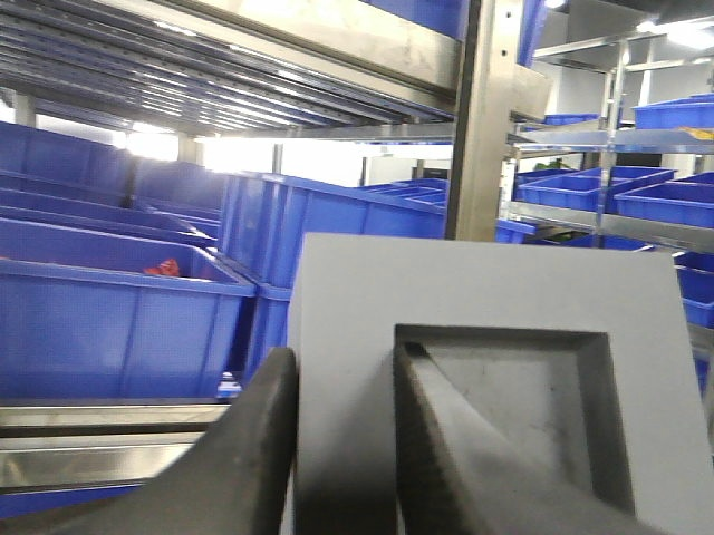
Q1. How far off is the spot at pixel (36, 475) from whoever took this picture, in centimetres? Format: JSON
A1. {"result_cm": 60.9}

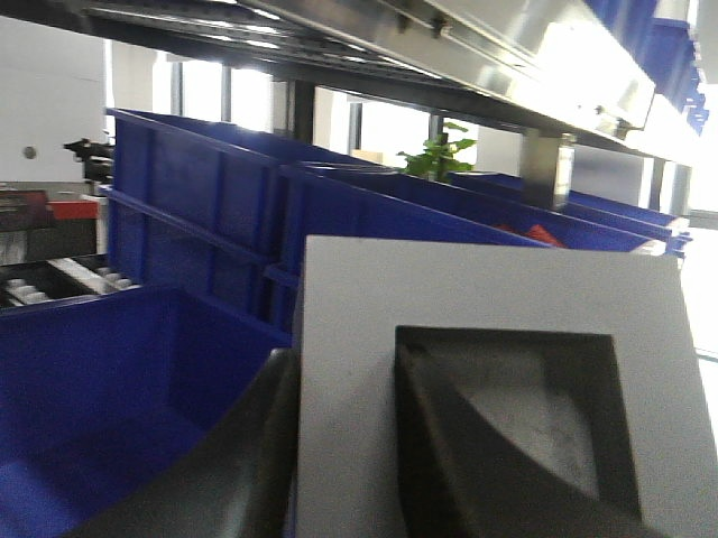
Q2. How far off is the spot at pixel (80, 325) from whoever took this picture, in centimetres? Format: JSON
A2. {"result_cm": 59.3}

